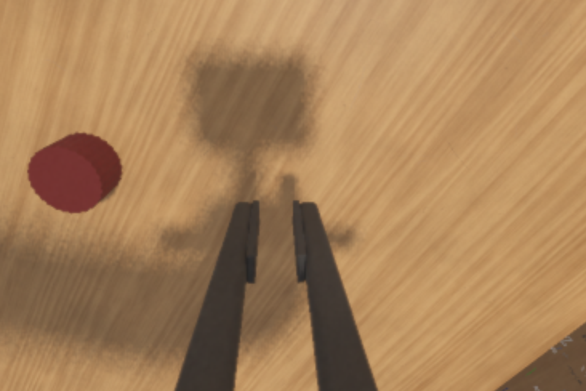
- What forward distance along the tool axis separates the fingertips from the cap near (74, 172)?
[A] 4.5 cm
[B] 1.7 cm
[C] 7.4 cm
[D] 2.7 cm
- [A]
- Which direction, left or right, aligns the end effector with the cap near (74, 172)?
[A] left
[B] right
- [A]
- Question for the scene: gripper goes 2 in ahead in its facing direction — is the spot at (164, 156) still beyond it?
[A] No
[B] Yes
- [B]
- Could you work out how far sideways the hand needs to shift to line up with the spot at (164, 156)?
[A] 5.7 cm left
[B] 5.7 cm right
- [A]
